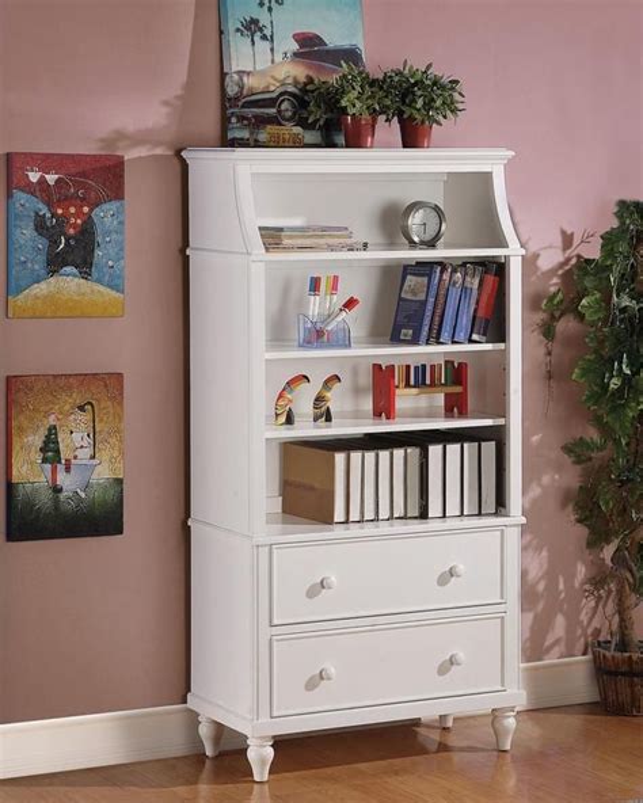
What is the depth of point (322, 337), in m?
4.488
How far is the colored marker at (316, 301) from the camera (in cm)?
453.7
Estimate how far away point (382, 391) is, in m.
4.637
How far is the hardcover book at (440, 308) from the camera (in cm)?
455.9
